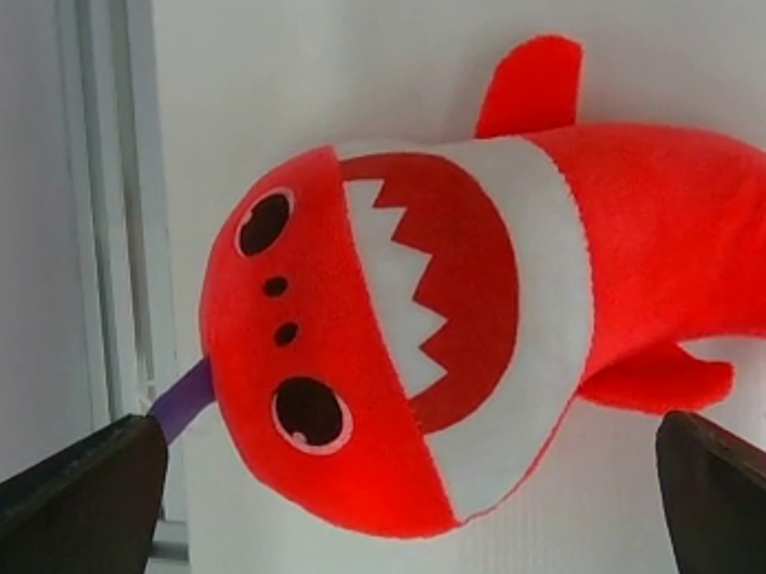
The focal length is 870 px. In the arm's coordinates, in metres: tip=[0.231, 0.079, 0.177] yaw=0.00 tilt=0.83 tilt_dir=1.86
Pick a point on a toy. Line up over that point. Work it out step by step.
Toy: at (413, 303)
Spot straight below the gripper: (504, 373)
Error right in the image ≈ -0.020 m
Error up in the image ≈ 0.018 m
Image right, in the arm's axes = (cos(yaw), sin(yaw)) = (cos(0.00), sin(0.00)) = (1.000, 0.000)
Image up, in the arm's axes = (-sin(yaw), cos(yaw)) = (0.000, 1.000)
Move = error right × image right + error up × image up = -0.020 × (1.000, 0.000) + 0.018 × (0.000, 1.000) = (-0.020, 0.018) m
Goal = tip + move = (0.231, 0.079) + (-0.020, 0.018) = (0.211, 0.097) m
Distance to move = √((-0.020)² + 0.018²) = 0.027 m
Lined up already (within 0.02 m)? 0.027 ≥ 0.02, so no
